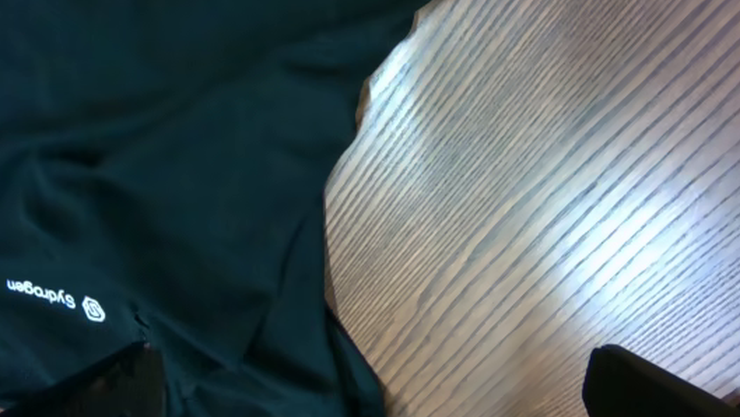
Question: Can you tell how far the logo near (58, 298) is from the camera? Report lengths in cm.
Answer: It's roughly 36.7 cm from the lens.

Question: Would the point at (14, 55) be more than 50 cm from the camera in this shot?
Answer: No

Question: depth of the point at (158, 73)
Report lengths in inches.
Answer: Estimated at 10.9 in.

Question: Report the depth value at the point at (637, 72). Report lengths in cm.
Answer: Its depth is about 22.5 cm.

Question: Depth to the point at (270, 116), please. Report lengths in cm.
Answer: Looks like 27.4 cm.

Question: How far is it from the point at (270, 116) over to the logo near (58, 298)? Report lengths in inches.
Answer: About 9.8 in.

